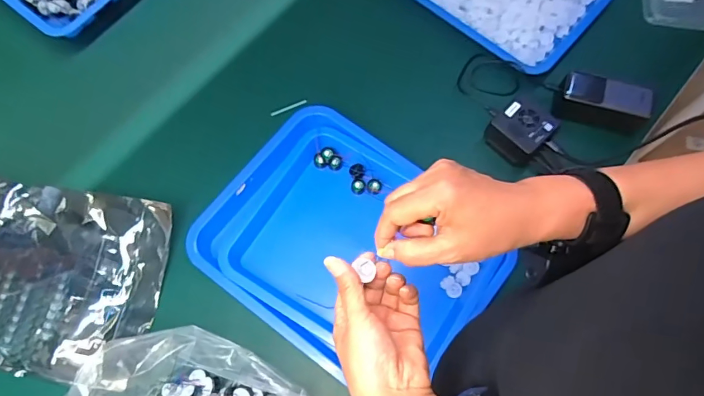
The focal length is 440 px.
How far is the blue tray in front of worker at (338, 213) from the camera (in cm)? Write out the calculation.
Edge pixels: (244, 165), (450, 343)
Real size ≈ 37.7 cm
Size in pixels = √((450 - 244)² + (343 - 165)²) = 272 px
Depth = focal length · real size / size in pixels = 440 · 37.7 / 272 = 61.0 cm
